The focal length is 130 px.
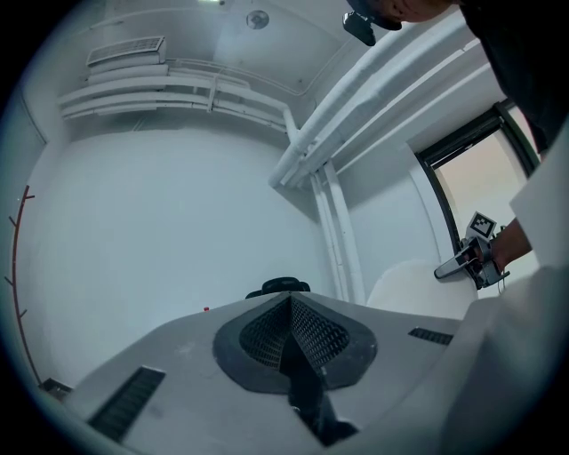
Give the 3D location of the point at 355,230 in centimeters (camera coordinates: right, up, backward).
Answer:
(60.2, -3.1, -114.1)

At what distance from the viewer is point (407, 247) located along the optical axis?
2.464ft

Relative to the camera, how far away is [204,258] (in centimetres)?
85.1

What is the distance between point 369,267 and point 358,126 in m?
1.094

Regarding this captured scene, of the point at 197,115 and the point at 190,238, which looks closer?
the point at 190,238

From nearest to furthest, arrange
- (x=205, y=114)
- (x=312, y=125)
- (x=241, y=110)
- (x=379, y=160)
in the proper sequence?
(x=312, y=125)
(x=379, y=160)
(x=241, y=110)
(x=205, y=114)

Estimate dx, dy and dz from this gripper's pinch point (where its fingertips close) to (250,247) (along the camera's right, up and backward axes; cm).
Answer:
(-31.4, -11.1, -94.2)

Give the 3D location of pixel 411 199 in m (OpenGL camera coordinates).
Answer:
(0.845, 0.191, -0.727)

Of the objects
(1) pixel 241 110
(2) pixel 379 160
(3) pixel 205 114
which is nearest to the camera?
(2) pixel 379 160

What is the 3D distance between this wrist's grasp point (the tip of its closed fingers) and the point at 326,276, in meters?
1.381

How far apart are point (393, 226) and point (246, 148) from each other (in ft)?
5.281

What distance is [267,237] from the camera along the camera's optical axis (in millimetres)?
1156

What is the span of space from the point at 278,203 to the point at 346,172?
2.421 feet

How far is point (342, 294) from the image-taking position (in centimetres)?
95.6

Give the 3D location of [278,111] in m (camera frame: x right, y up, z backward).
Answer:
(-0.110, 1.324, -1.256)

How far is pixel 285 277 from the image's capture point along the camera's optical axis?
0.979 metres

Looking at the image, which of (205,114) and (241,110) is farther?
(205,114)

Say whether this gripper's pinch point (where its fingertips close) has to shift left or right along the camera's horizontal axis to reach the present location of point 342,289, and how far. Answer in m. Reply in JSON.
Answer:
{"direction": "right", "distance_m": 0.418}

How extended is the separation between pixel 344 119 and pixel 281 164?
63.1cm

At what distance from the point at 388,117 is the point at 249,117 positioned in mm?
1327

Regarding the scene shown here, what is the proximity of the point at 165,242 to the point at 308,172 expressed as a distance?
130.7 centimetres

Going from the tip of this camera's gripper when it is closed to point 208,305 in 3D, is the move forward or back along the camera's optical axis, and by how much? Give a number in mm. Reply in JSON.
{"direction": "forward", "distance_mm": 651}

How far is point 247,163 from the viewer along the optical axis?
130.1 cm

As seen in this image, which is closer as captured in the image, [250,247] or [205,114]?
[250,247]

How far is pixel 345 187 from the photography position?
1222 mm

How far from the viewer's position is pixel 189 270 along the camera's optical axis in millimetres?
774

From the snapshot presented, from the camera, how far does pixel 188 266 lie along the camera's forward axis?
0.780 metres
